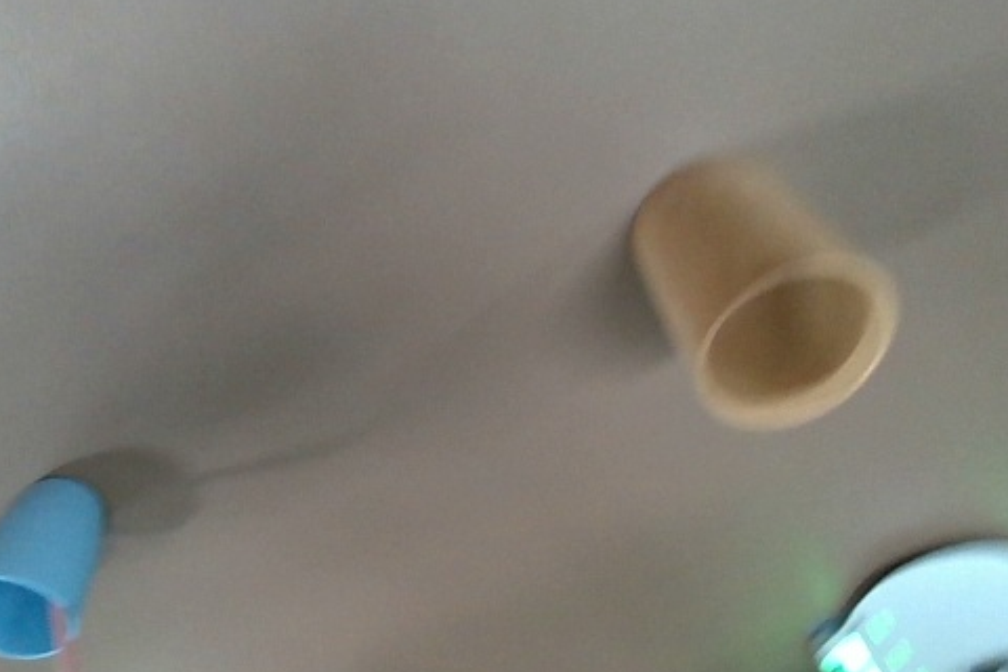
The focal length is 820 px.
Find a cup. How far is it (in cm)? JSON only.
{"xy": [780, 320], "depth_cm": 39.6}
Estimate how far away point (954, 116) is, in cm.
40.4
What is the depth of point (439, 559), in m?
0.60
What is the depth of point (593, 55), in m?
0.39
